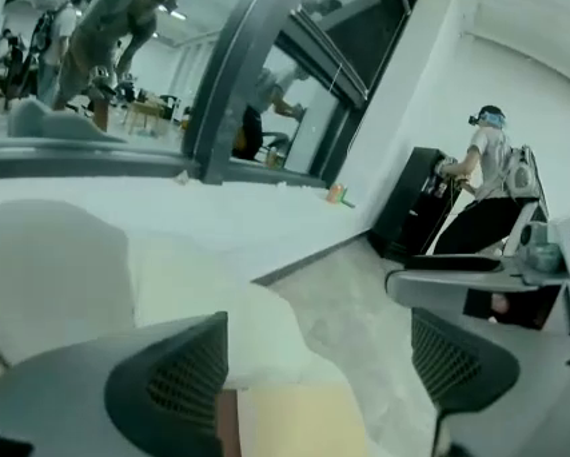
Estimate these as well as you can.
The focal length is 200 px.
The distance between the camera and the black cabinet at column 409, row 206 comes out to 149.5 cm.
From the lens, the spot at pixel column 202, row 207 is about 56.8 cm away.
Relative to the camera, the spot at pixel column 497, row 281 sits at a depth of 7.8 cm.
